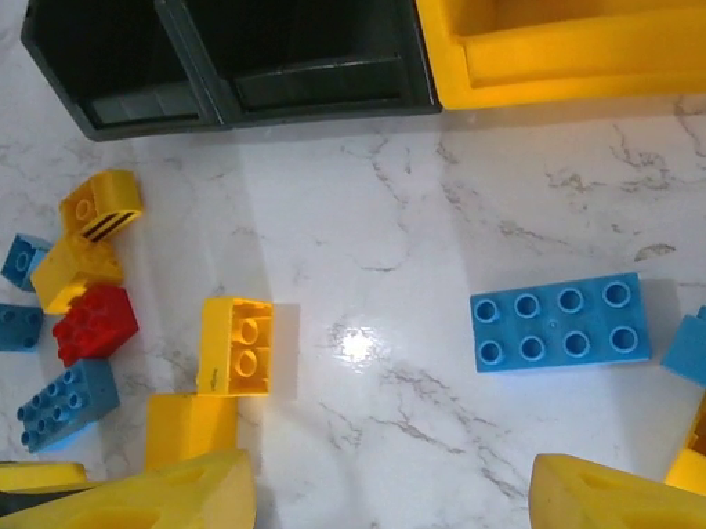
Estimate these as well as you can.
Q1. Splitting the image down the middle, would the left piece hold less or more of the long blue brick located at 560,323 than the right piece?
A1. Less.

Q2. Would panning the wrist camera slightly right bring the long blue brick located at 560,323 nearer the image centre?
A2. Yes.

